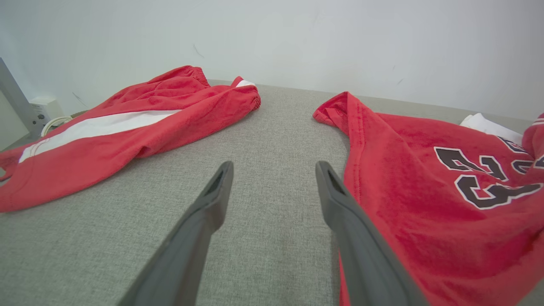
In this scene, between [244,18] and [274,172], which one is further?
[244,18]

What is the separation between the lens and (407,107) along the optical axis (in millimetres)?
373

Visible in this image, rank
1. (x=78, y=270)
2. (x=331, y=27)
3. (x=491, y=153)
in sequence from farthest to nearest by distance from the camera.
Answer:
(x=331, y=27) > (x=491, y=153) > (x=78, y=270)

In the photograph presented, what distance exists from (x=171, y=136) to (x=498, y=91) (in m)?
0.816

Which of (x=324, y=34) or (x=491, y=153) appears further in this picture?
(x=324, y=34)

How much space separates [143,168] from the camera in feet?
0.666

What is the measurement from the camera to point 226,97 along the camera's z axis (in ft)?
0.805

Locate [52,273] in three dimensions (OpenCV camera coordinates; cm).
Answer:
(-15.3, 9.0, 13.4)

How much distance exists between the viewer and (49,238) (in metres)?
0.151

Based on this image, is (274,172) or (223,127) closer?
(274,172)

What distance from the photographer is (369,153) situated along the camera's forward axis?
0.204 m

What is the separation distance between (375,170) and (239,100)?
168 mm

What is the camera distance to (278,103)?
32.7 centimetres

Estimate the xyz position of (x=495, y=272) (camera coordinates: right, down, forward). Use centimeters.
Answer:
(16.5, 9.3, 13.9)

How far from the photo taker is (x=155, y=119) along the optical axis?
0.799ft

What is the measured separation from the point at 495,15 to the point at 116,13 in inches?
36.90

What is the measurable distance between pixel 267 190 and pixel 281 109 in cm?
15.6

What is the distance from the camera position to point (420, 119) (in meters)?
0.257

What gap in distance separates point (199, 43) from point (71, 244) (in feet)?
1.741

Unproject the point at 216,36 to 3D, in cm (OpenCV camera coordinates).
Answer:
(-14.0, -28.5, 53.4)

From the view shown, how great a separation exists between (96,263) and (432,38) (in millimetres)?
718

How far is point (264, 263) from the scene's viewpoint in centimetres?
14.6

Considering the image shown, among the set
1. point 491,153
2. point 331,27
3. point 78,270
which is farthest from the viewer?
point 331,27
